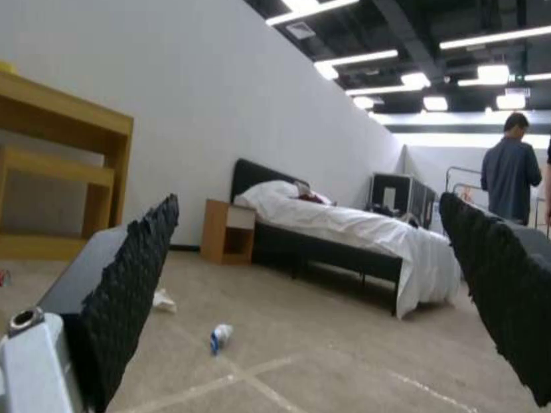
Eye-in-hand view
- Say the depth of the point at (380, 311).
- approximately 94.8 inches
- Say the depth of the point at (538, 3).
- approximately 197.2 inches
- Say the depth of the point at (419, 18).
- approximately 233.9 inches
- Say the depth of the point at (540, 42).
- approximately 225.3 inches
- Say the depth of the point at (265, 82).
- approximately 154.2 inches
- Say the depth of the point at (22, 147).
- approximately 87.7 inches
